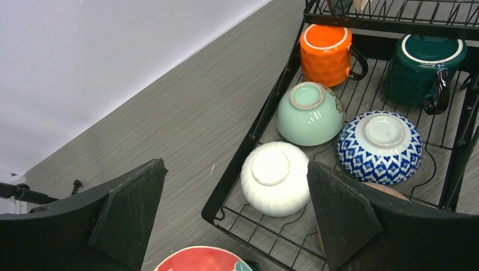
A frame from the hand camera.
From the camera's view, would pushing the dark teal mug @ [425, 63] on its left side make it slide toward the orange mug @ [328, 48]?
no
Counting pixel columns from the left edge, does the dark teal mug @ [425, 63] come after the middle column?
yes
